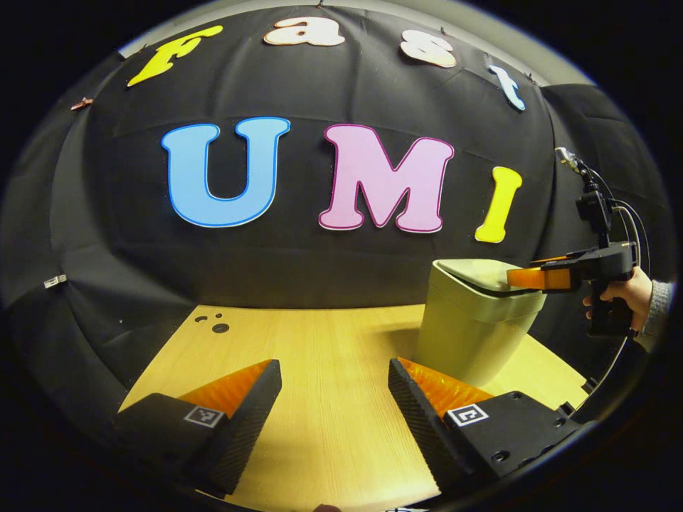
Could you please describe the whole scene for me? A light wooden table stands in front of a black cloth backdrop decorated with colourful letters spelling "Fast UMI". A pale green bin with a lid is on the right side of the table, and a hand holds a black gripper with orange fingers beside it. The two jaws of another gripper reach in from the bottom of the view.
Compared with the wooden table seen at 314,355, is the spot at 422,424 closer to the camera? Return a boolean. true
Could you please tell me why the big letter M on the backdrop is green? The letter M is actually pink, not green.
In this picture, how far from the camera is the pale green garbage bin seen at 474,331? 30.1 centimeters
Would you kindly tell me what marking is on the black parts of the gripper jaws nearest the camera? Square black-and-white markers
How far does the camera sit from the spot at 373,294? 69.5 centimeters
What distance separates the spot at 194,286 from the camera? 59.4 centimeters
